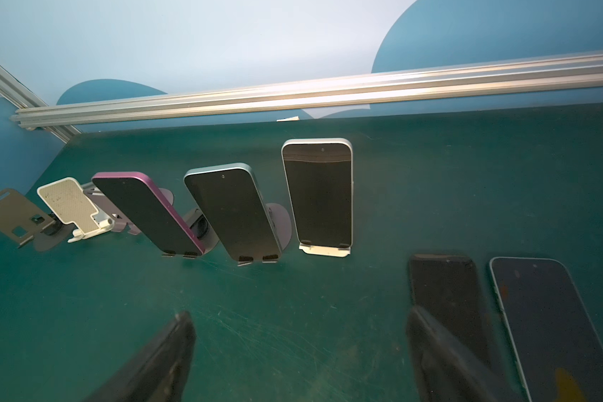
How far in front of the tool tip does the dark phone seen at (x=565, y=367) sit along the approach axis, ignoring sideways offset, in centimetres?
6.3 cm
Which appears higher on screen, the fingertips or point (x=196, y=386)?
the fingertips
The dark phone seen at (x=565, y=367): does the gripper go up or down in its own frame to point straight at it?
down
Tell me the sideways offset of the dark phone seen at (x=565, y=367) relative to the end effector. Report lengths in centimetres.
25.0 cm right
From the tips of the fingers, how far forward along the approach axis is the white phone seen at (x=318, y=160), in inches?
6.3 in
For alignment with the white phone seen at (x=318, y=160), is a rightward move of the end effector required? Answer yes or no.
yes
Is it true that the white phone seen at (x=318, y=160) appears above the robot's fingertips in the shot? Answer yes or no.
yes
